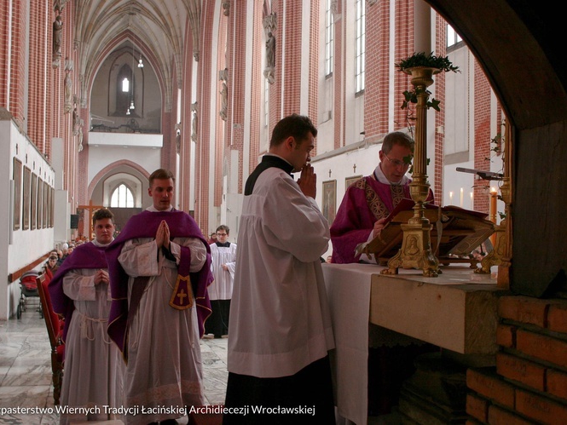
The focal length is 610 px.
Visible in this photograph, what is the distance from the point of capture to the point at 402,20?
9.39 meters

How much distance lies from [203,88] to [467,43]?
27.8m

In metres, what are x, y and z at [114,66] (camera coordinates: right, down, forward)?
(-11.77, -10.16, 42.44)

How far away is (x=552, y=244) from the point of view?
5.92 feet

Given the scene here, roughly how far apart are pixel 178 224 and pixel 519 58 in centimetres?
328

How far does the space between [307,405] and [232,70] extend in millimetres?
20186

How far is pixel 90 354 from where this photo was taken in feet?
15.4

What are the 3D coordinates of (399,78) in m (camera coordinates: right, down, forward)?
(1.79, -2.07, 9.47)

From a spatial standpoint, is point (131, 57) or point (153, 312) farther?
point (131, 57)

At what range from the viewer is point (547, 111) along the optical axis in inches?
72.4

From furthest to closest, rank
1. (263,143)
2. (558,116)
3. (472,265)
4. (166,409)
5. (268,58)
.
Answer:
(263,143)
(268,58)
(166,409)
(472,265)
(558,116)

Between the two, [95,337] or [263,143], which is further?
[263,143]

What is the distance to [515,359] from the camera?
1.78m

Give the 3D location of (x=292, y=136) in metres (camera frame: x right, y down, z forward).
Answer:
(0.04, -0.39, 3.15)

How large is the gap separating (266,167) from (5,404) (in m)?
3.91

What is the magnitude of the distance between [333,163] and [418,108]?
9346mm

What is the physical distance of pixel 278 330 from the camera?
2.81 metres

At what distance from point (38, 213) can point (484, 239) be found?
47.8ft

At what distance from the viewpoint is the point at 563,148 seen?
1.78m

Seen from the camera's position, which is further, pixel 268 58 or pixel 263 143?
pixel 263 143

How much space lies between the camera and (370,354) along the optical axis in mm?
2793

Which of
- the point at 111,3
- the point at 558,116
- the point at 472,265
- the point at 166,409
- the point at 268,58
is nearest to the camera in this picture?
the point at 558,116

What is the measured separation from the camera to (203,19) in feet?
97.3
